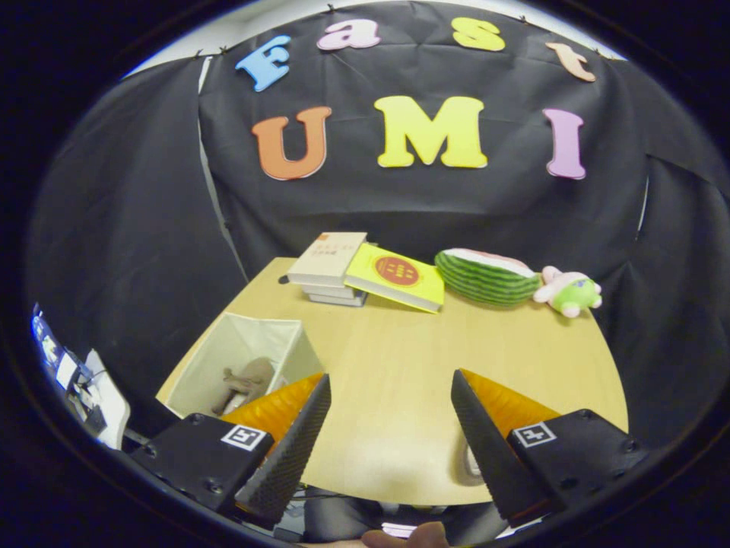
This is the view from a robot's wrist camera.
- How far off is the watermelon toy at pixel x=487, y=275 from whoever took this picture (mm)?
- 603 mm.
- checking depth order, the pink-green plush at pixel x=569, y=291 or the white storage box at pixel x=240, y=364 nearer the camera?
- The white storage box is in front.
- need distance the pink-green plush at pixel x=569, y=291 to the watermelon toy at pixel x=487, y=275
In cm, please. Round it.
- It comes to 25 cm.
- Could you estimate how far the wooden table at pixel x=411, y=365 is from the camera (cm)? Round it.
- The depth is 51 cm.
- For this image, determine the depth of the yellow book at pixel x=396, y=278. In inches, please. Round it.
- About 26 in from the camera.
